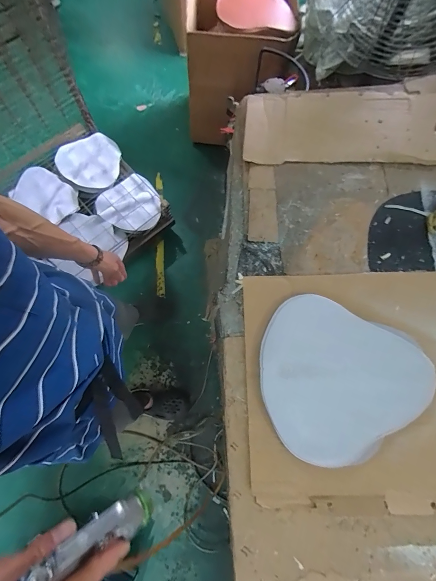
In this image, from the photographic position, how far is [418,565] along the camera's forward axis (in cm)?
58.0

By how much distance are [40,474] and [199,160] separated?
183.4 centimetres

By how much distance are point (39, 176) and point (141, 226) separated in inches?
24.66

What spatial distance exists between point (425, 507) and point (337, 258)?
0.564 metres

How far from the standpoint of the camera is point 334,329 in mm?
678

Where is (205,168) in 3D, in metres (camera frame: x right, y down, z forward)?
(-0.078, -0.755, 1.832)

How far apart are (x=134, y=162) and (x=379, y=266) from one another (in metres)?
1.713

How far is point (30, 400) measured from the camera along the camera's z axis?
1.217ft

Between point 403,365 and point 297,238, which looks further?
point 297,238

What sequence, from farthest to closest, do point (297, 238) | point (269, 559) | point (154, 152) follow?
point (154, 152)
point (297, 238)
point (269, 559)

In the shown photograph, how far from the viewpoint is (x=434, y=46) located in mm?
962

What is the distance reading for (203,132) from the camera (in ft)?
5.808

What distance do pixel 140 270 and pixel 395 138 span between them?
48.15 inches

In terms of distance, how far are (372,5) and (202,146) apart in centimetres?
107.5

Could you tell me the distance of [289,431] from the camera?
2.013 ft

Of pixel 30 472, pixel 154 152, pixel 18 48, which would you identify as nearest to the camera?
pixel 18 48

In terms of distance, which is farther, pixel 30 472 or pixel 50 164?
pixel 50 164

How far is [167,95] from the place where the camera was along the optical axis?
2.069m

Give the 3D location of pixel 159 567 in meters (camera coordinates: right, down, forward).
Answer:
(-0.237, 1.125, 1.201)

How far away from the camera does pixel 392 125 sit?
2.791 ft

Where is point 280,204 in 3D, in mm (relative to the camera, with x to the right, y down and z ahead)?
(175, -243, 834)

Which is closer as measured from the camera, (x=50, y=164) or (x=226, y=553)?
(x=226, y=553)

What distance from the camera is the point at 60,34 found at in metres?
1.154
